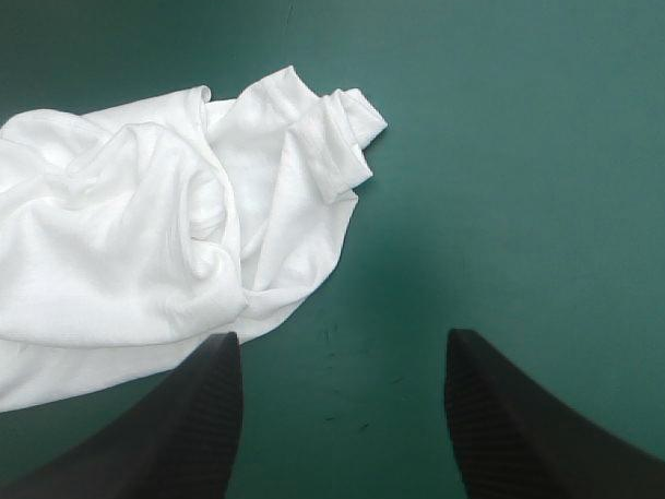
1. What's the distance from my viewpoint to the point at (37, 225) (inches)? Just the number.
12.0
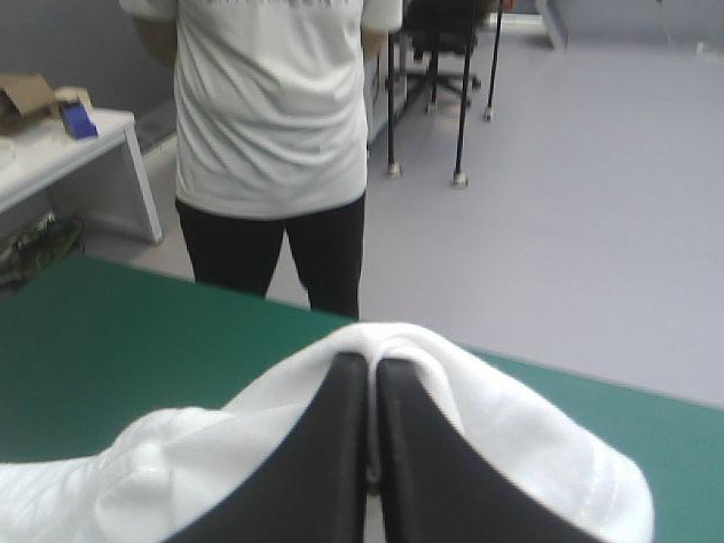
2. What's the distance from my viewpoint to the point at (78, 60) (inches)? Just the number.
99.6
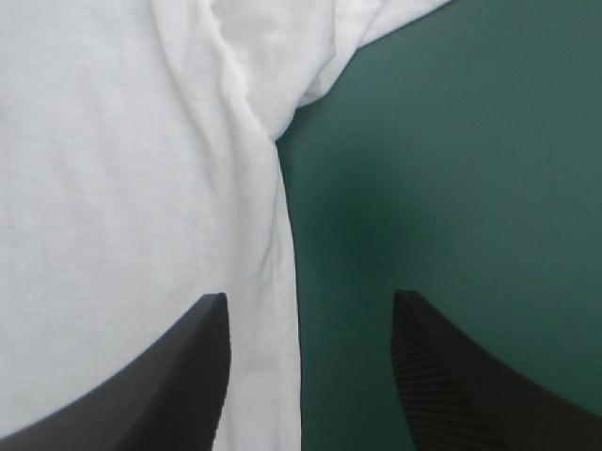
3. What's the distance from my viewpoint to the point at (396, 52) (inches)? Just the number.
8.5
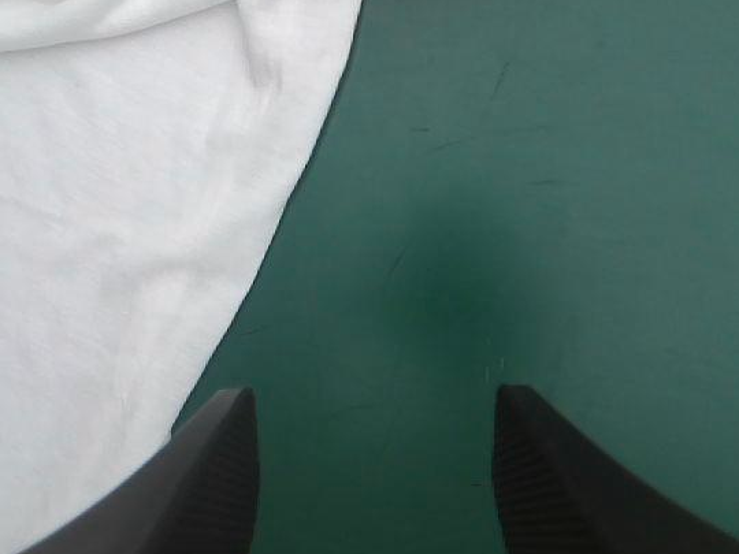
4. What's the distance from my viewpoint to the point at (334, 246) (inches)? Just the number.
10.8
